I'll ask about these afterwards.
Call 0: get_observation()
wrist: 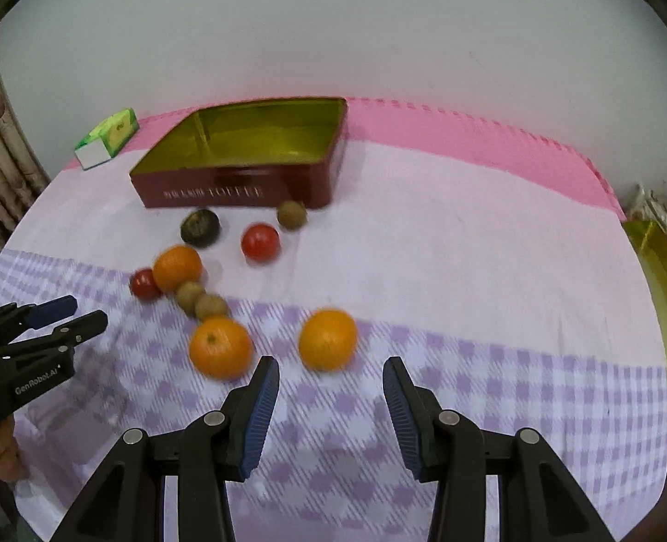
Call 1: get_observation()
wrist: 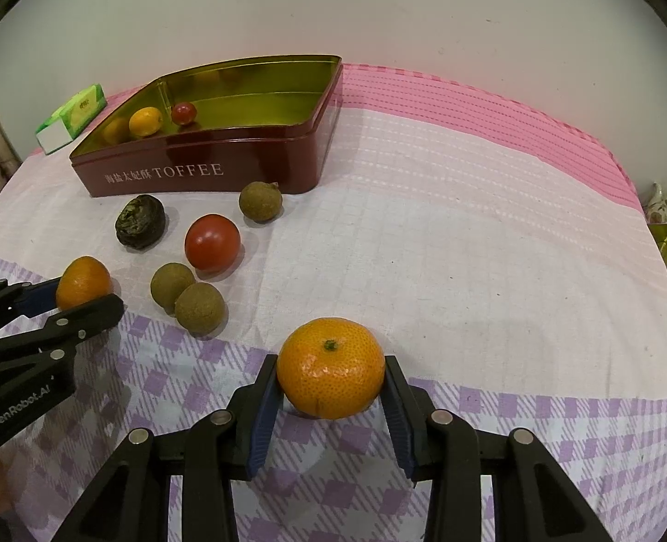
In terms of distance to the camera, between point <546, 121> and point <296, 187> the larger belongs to point <546, 121>.
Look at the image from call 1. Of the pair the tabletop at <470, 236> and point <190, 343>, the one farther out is the tabletop at <470, 236>.
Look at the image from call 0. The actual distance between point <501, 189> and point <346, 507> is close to 345 millimeters.
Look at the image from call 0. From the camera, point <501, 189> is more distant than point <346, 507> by 163 millimeters.
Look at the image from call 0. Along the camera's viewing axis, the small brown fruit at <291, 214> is 237 millimeters out.
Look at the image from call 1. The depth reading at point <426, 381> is 121 millimeters.
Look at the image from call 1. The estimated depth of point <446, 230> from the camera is 170 millimeters.
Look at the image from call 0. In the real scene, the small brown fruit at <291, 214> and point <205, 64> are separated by 447 millimeters, point to point.
